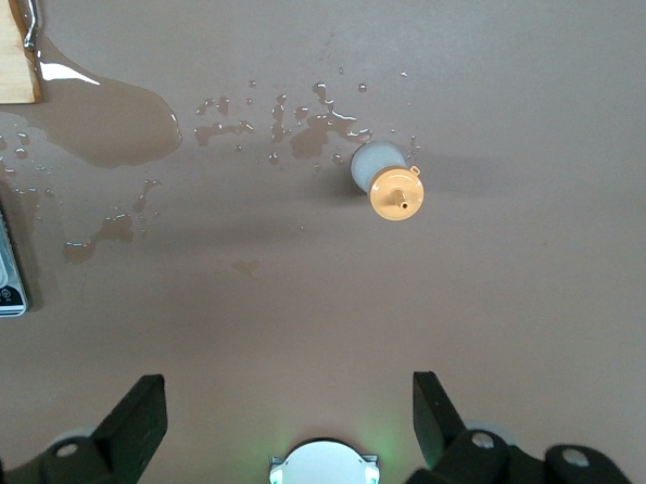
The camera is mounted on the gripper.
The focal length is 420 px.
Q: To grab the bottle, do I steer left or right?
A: right
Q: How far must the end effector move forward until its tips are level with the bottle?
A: ~25.7 cm
